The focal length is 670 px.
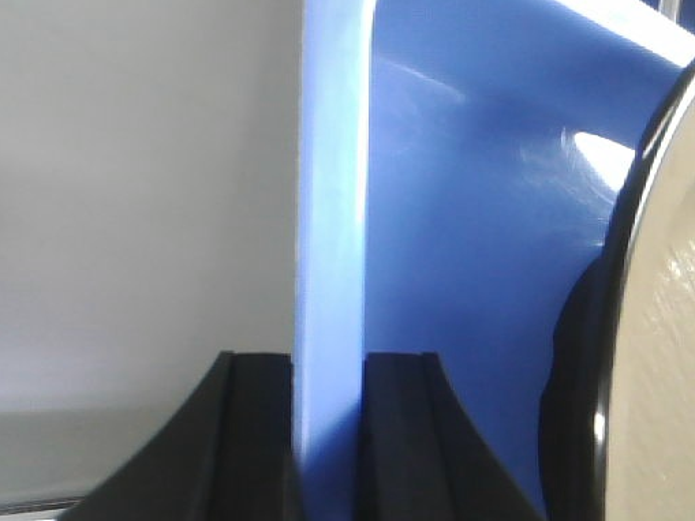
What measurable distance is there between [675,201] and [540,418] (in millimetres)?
88

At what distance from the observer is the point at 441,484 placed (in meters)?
0.081

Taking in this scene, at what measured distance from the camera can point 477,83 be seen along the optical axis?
214 millimetres

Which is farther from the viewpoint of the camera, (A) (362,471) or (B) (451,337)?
(B) (451,337)

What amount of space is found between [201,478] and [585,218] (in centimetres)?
21.4

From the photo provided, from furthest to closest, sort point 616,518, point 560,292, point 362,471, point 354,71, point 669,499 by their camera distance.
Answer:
1. point 560,292
2. point 669,499
3. point 616,518
4. point 354,71
5. point 362,471

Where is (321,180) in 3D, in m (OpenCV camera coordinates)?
(-0.005, -0.014, 0.119)

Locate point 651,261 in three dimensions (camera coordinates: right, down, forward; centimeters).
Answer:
(8.2, 0.0, 18.8)

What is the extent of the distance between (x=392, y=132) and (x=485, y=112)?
3.6 centimetres

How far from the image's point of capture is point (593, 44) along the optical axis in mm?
192

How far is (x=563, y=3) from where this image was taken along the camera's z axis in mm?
175

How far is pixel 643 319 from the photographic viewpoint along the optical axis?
0.201m

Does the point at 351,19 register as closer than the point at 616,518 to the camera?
Yes

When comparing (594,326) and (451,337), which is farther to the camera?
(451,337)

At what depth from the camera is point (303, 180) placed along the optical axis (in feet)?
0.392

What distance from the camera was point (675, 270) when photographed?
0.214 metres

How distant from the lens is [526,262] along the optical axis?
245 mm

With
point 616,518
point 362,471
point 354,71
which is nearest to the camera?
point 362,471

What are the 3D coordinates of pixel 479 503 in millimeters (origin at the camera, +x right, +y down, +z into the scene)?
(14, 27, 77)

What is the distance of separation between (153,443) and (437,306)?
0.155 metres

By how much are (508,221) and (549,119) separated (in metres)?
0.038

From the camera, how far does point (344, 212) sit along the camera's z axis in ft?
0.392

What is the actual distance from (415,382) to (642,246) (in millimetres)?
88
